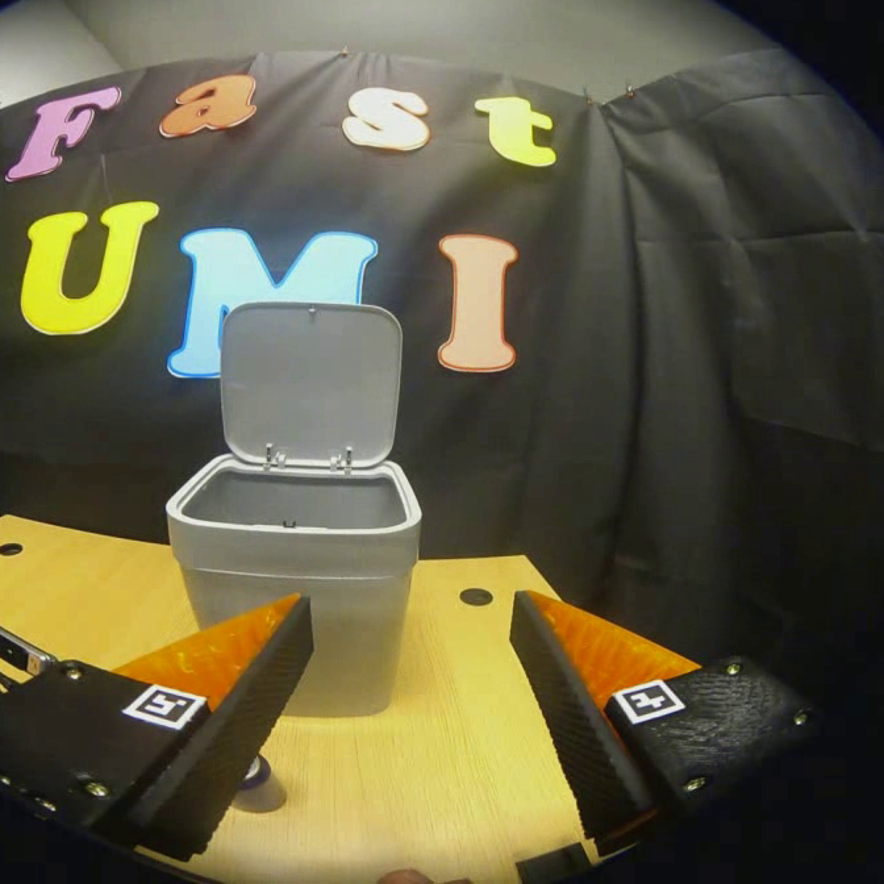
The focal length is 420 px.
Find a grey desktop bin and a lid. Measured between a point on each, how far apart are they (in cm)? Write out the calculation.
Grey desktop bin: at (294, 517), depth ≈ 47.9 cm
Lid: at (311, 353), depth ≈ 44.2 cm
Gap in the image plane ≈ 21.8 cm
Depth gap = 47.9 - 44.2 = 3.7 cm
Total distance = √(gap in the image plane² + depth gap²) = √(21.8² + 3.7²) = 22.1 cm
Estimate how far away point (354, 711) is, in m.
0.348
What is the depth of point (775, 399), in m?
0.577
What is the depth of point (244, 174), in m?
0.635
